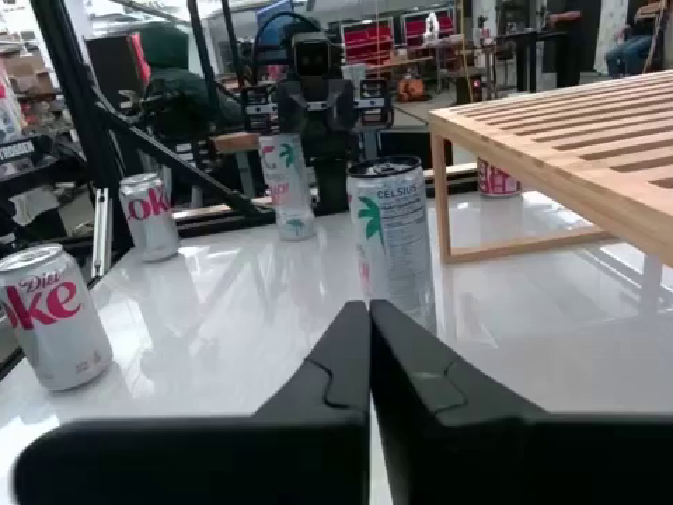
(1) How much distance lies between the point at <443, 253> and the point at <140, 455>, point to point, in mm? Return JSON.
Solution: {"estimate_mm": 510}
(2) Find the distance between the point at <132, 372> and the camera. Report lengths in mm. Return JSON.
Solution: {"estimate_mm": 418}
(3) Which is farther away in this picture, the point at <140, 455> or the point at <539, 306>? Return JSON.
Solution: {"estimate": "point at <539, 306>"}
